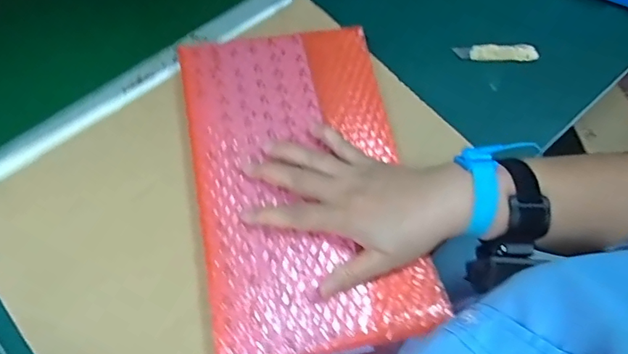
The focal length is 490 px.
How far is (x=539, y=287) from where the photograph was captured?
30.8cm

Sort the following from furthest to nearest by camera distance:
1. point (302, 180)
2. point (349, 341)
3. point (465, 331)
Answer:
point (302, 180) → point (349, 341) → point (465, 331)

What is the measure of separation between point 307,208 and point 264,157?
70mm

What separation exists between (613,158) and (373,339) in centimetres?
25.5

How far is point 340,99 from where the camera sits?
0.473m

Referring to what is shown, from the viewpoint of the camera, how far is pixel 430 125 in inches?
19.22

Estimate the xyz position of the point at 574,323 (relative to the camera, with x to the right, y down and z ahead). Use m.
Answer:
(0.143, 0.080, 0.268)

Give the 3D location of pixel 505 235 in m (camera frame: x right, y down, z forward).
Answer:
(0.153, 0.047, 0.395)

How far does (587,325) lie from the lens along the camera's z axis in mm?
261

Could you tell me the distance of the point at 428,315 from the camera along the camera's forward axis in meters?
0.386

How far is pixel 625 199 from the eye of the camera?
40.3cm

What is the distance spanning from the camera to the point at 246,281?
15.26 inches

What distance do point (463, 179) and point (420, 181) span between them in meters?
0.033

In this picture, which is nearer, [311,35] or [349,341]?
[349,341]

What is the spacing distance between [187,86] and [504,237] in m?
0.314

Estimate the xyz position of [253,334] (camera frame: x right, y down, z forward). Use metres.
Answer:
(-0.047, 0.121, 0.371)

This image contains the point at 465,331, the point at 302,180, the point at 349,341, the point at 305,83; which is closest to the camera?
the point at 465,331

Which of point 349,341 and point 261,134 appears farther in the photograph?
point 261,134

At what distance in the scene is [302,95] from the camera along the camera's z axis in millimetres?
474

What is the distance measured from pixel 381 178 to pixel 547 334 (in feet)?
0.589

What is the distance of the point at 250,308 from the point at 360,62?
26.7 cm

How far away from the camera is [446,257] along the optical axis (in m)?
0.439

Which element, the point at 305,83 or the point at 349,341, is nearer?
the point at 349,341
